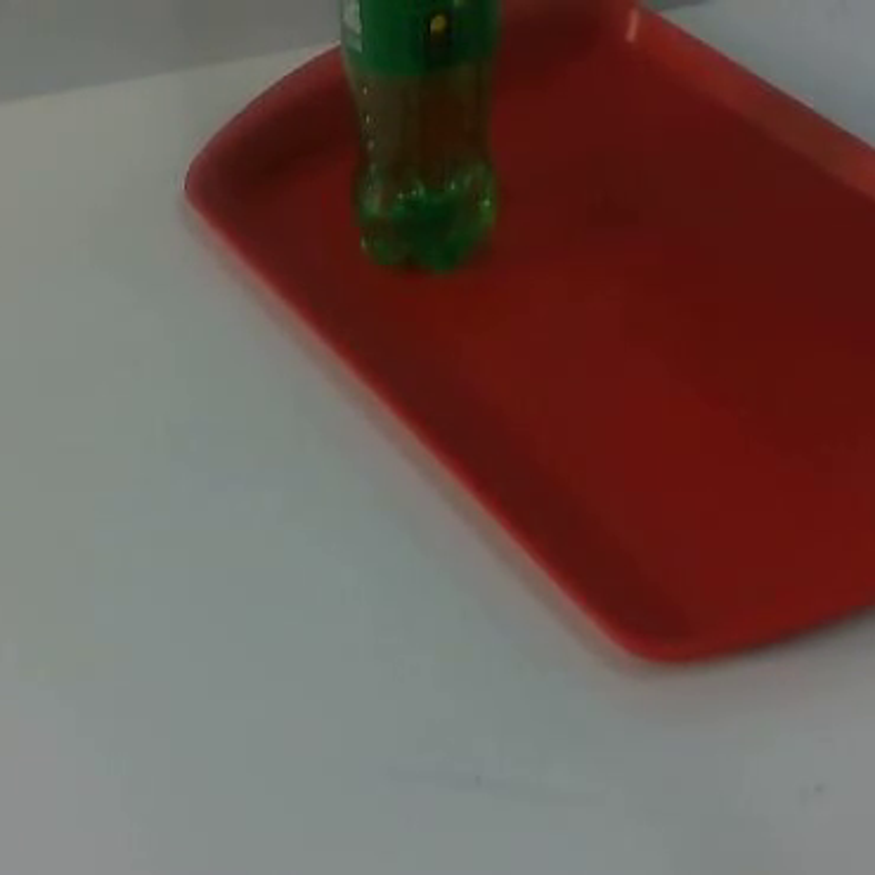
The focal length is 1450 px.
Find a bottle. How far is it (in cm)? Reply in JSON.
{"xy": [419, 57], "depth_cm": 53.3}
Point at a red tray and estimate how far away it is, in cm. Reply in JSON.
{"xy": [743, 377], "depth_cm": 56.4}
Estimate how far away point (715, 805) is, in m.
0.45
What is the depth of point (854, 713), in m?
0.47
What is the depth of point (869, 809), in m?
0.45
